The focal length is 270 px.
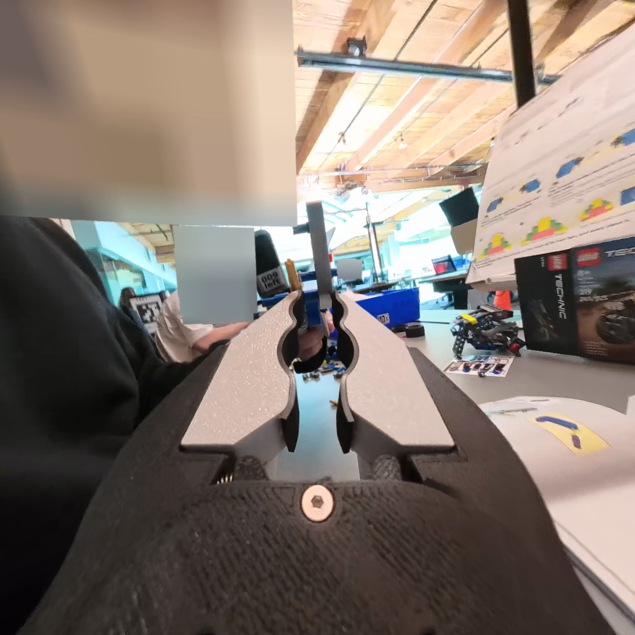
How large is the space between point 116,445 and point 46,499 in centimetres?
5.9

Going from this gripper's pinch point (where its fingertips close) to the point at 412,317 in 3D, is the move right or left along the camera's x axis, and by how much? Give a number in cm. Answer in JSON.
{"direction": "right", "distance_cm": 29.9}

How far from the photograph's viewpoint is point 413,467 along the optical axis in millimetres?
60

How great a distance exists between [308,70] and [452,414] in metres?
4.250

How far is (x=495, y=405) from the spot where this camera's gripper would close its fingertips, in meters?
0.230

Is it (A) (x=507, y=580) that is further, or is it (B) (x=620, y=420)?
(B) (x=620, y=420)

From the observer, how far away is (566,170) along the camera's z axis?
0.458 metres

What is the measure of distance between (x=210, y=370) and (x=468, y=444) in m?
0.074

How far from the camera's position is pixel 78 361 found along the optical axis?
0.201 meters

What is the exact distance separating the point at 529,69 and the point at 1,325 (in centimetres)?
121.5

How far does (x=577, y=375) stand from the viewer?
0.988 ft

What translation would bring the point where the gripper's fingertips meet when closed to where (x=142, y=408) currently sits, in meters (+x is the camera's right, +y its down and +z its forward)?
(-0.220, 0.129, 0.182)

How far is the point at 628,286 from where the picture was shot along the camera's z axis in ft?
0.943

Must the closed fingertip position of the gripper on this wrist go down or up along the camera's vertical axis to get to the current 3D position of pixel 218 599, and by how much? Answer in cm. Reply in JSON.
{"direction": "down", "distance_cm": 5.6}

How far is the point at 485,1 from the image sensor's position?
9.059ft

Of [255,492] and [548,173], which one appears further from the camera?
[548,173]

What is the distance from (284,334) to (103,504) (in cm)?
6.4

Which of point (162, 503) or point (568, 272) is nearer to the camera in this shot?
point (162, 503)

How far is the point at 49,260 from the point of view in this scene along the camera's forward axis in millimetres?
222

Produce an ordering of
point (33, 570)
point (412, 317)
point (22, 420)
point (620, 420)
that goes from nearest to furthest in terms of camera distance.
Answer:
point (33, 570) < point (22, 420) < point (620, 420) < point (412, 317)

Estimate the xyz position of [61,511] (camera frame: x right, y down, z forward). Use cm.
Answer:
(-15.0, 11.3, 15.6)

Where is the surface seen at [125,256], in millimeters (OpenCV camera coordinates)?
(-3572, -1129, 4957)

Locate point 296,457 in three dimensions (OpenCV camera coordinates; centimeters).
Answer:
(-2.0, 13.4, 25.6)

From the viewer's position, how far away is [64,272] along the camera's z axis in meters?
0.232

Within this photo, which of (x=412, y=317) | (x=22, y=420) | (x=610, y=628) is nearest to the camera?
(x=610, y=628)

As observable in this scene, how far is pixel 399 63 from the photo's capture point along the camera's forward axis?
2.771 metres

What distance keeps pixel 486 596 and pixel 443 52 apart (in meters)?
4.892
